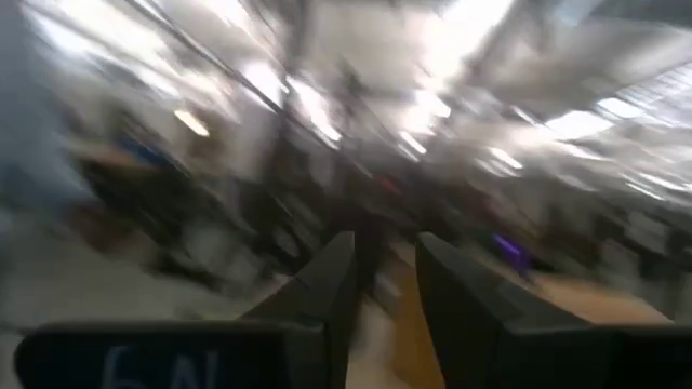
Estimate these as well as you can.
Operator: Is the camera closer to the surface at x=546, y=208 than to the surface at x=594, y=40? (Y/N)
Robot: N.
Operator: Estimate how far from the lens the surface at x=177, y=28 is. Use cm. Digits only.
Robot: 289
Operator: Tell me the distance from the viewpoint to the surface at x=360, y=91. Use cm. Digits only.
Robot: 296
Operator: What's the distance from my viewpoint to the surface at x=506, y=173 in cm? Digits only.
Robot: 310
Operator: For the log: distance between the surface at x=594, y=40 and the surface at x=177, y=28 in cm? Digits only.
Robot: 320
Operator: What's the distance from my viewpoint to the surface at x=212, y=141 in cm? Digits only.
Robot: 290
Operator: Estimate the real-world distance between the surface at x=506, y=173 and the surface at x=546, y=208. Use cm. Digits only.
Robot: 49
